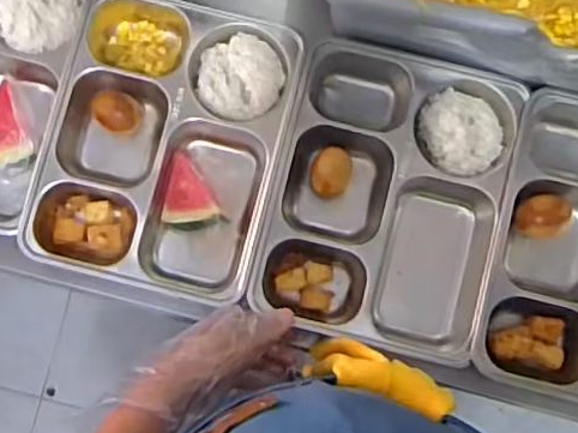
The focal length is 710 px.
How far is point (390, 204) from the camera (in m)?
0.659
